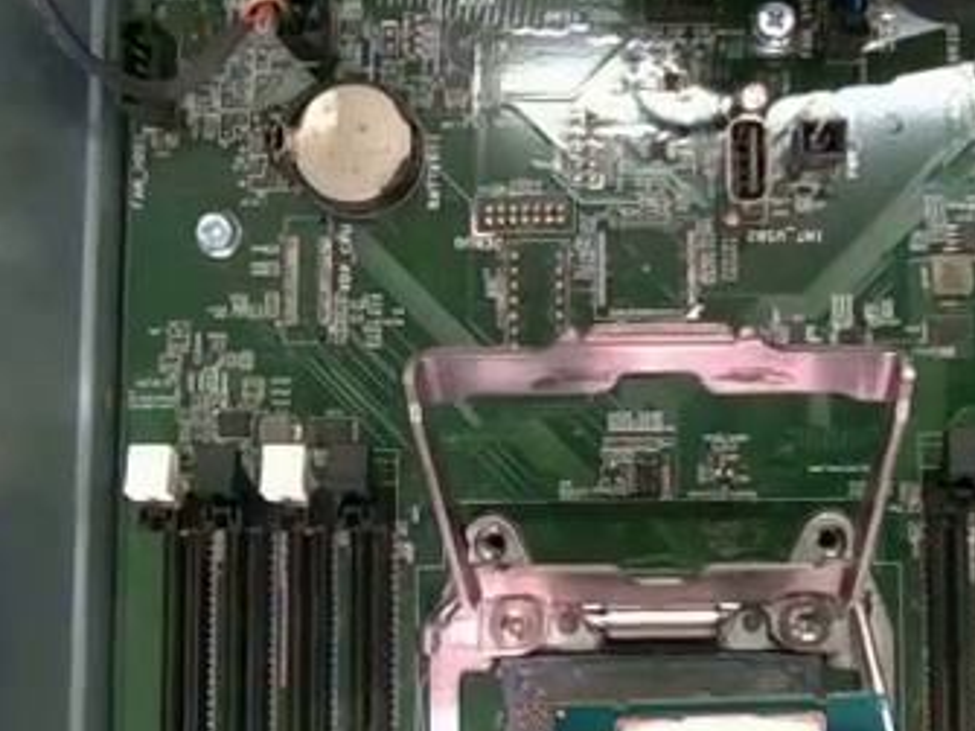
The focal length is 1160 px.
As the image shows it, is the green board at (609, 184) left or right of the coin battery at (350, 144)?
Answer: right
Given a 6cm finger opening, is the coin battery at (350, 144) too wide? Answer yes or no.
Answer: no
